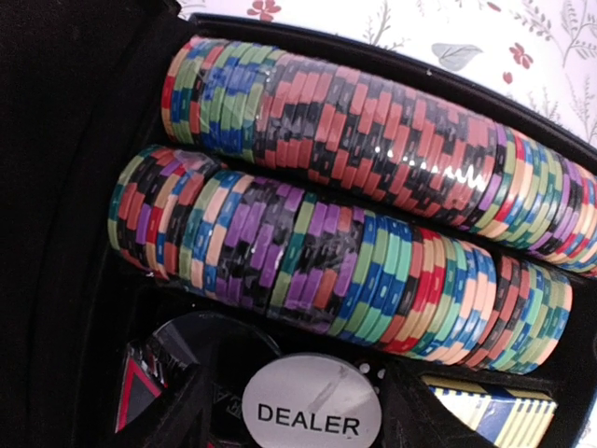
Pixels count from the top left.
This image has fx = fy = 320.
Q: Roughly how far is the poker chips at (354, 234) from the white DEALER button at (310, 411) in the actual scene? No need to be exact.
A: 0.06 meters
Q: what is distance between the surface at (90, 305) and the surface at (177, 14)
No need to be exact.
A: 0.11 meters
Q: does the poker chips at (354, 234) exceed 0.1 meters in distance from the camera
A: No
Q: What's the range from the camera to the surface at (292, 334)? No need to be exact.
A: 0.10 meters
